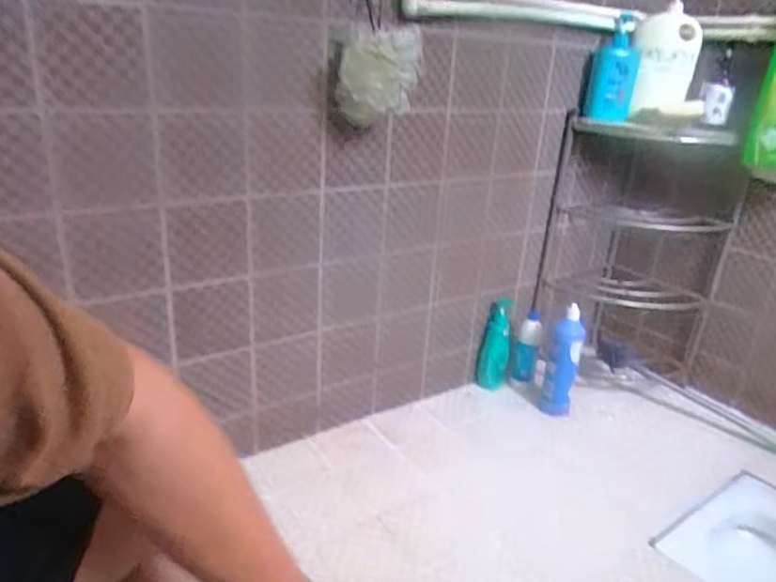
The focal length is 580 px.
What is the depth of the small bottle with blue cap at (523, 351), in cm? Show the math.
Endpoints: (534, 309), (517, 384)
Actual span ≈ 20.4 cm
Apparent span = √((534 − 517)² + (384 − 309)²) = 77 px
Depth = focal length × actual span / apparent span = 580 × 20.4 / 77 = 153.7 cm
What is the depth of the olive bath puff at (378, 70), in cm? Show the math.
Endpoints: (362, 26), (362, 128)
Actual span ≈ 17.9 cm
Apparent span = 128 − 26 = 102 px
Depth = focal length × actual span / apparent span = 580 × 17.9 / 102 = 101.8 cm
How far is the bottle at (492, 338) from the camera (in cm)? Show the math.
Endpoints: (503, 297), (488, 389)
Actual span ≈ 24.8 cm
Apparent span = √((503 − 488)² + (389 − 297)²) = 93 px
Depth = focal length × actual span / apparent span = 580 × 24.8 / 93 = 154.7 cm
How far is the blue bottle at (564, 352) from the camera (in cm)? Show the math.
Endpoints: (575, 303), (550, 415)
Actual span ≈ 28.5 cm
Apparent span = √((575 − 550)² + (415 − 303)²) = 115 px
Depth = focal length × actual span / apparent span = 580 × 28.5 / 115 = 143.7 cm
